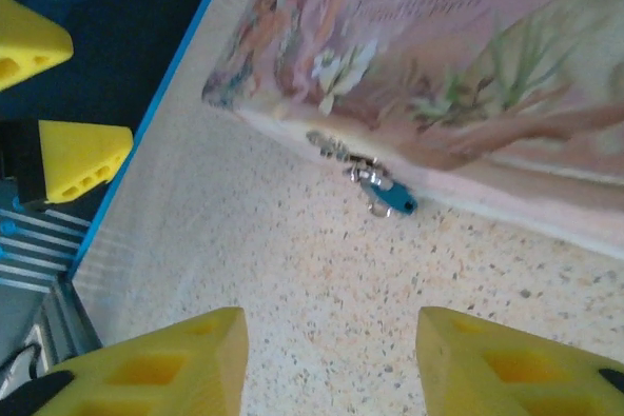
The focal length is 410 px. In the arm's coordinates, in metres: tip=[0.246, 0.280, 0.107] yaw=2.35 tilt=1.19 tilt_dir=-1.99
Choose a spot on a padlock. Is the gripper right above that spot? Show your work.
Padlock: at (390, 197)
Going straight down, the gripper lands at: (508, 374)
Error right in the picture ≈ -0.027 m
Error up in the picture ≈ 0.076 m
Picture right, in the arm's axes = (cos(yaw), sin(yaw)) = (cos(2.35), sin(2.35)) = (-0.703, 0.711)
Picture up, in the arm's axes = (-sin(yaw), cos(yaw)) = (-0.711, -0.703)
Move = error right × picture right + error up × picture up = -0.027 × (-0.703, 0.711) + 0.076 × (-0.711, -0.703) = (-0.035, -0.073) m
New position = tip + move = (0.246, 0.280) + (-0.035, -0.073) = (0.211, 0.207) m
Length of the move = √((-0.035)² + (-0.073)²) = 0.081 m
Lined up (within 0.02 m)? 0.081 ≥ 0.02, so no
